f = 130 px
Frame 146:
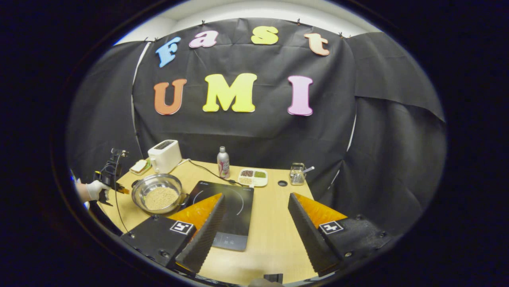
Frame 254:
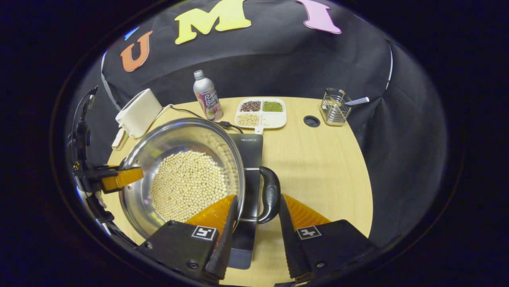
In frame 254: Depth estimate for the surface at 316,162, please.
around 28.7 centimeters

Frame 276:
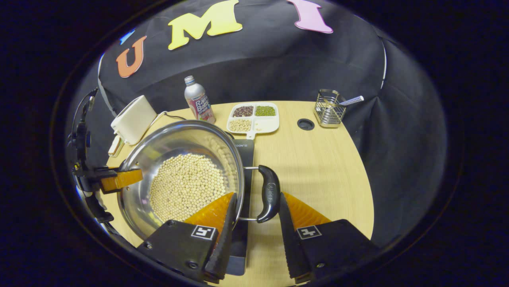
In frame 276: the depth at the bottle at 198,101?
around 33.5 centimeters

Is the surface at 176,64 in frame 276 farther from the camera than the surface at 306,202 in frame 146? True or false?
true

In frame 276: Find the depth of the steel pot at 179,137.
around 23.6 centimeters

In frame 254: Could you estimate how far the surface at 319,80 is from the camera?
around 46.0 centimeters

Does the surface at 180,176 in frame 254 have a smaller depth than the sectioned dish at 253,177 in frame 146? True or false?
true

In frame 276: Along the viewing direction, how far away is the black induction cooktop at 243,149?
around 27.7 centimeters

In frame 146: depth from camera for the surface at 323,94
around 67.8 centimeters

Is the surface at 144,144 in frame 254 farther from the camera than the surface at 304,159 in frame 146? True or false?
false

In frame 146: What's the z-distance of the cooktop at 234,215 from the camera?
around 40.3 centimeters

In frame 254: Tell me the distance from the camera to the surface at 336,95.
around 30.9 centimeters

